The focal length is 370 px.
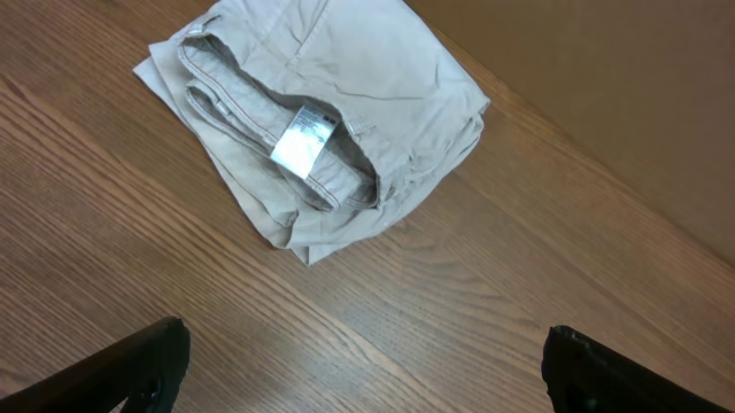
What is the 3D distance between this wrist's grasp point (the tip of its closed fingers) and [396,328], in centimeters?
28.0

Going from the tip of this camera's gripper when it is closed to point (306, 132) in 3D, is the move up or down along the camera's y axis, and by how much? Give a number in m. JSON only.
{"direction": "up", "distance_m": 0.102}

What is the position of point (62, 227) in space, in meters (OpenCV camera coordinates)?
(-0.252, 0.016, 0.304)

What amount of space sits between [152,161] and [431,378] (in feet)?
1.087

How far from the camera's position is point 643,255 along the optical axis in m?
0.487

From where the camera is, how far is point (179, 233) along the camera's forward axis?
329 mm

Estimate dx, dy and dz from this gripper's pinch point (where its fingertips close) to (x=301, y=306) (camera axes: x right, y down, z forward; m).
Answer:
(-0.061, 0.057, 0.246)

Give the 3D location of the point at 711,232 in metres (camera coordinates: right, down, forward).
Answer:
(0.467, 0.033, 0.503)

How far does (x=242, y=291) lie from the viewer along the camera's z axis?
330 millimetres

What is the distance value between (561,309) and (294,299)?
11.86 inches

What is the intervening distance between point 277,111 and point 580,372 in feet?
1.024

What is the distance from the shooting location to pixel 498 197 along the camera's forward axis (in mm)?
444

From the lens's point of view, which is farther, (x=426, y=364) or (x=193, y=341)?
(x=426, y=364)

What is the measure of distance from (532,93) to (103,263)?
1.673 feet

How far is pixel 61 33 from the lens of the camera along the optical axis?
349 mm

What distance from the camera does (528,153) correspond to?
479 millimetres

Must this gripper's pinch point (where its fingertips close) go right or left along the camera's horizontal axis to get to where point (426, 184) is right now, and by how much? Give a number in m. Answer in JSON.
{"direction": "right", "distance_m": 0.061}

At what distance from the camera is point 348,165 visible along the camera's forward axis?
350 millimetres

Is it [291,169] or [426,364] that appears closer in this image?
[291,169]

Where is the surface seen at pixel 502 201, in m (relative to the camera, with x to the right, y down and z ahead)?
(0.159, -0.008, 0.444)

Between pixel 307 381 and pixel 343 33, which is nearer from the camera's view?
pixel 307 381

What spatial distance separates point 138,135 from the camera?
1.124 ft

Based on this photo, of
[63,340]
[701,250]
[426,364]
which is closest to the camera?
[63,340]

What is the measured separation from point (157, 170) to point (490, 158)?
364 millimetres

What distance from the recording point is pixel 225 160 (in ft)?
1.140

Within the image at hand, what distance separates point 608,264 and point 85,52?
2.038 feet

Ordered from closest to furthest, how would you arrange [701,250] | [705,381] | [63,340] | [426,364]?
[63,340] < [426,364] < [705,381] < [701,250]
